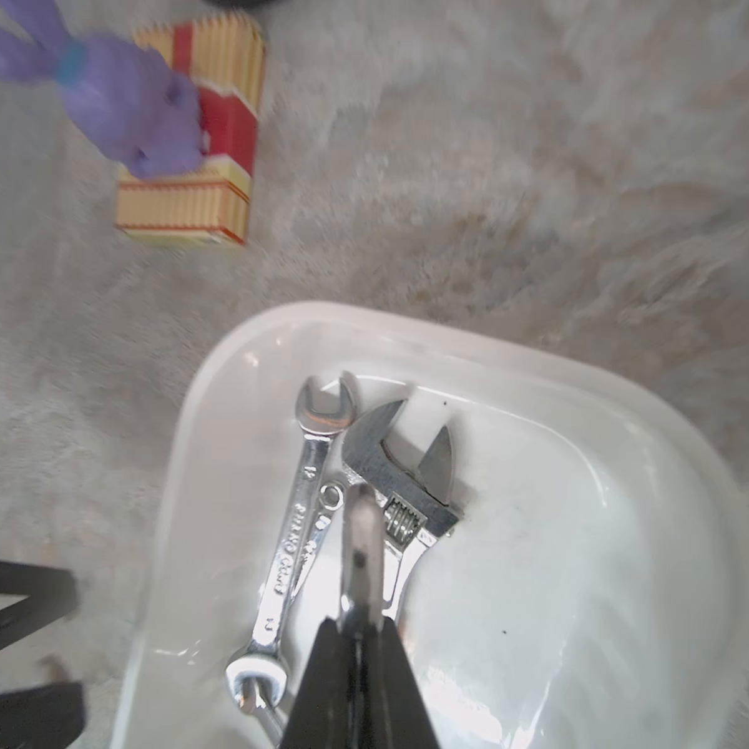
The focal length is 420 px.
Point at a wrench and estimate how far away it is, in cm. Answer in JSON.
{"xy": [256, 664], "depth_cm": 20.7}
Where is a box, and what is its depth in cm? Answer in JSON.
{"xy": [190, 209], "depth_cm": 19.9}
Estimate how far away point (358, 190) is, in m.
0.193
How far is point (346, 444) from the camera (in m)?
0.191
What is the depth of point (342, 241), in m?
0.197
